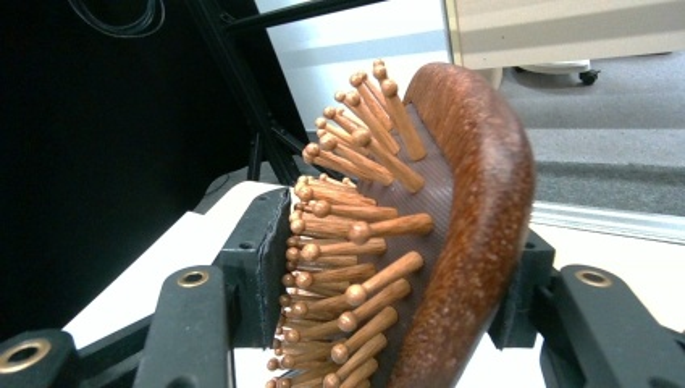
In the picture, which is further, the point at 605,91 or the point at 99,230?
the point at 605,91

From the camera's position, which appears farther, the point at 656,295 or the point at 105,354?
the point at 656,295

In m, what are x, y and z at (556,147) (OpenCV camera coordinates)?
(0.781, -0.165, 1.267)

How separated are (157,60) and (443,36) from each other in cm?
99.6

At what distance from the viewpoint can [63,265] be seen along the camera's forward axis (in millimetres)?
1098

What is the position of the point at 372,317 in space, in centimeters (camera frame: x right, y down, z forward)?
(0.7, 2.8, 8.0)

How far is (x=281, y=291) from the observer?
8.7 centimetres

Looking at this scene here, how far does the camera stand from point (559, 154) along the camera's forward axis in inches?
48.67

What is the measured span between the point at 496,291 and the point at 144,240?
4.875ft

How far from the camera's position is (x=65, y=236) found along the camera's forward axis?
1093 millimetres

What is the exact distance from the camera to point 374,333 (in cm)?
7.9

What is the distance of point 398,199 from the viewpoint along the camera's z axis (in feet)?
0.285

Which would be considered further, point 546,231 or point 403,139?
point 546,231

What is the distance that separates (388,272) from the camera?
79 millimetres

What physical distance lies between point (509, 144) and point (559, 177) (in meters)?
1.301

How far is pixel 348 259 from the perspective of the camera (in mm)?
86

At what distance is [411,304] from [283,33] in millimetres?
1559

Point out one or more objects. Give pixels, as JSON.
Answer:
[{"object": "hairbrush", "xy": [451, 243]}]
